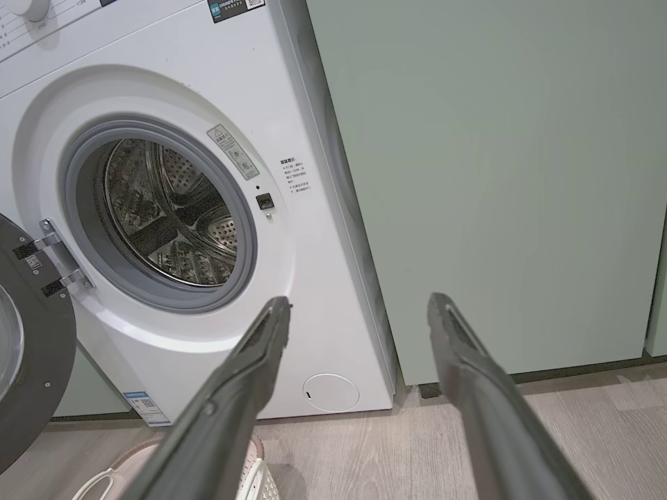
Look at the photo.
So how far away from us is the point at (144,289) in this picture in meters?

0.645 m

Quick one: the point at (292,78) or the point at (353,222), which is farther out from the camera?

the point at (353,222)

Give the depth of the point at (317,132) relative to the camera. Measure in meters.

0.452 m

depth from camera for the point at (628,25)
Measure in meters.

0.349 m

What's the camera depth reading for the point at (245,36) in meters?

0.405 m

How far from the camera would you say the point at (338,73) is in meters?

0.412 m

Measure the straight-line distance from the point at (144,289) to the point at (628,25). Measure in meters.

0.817 m

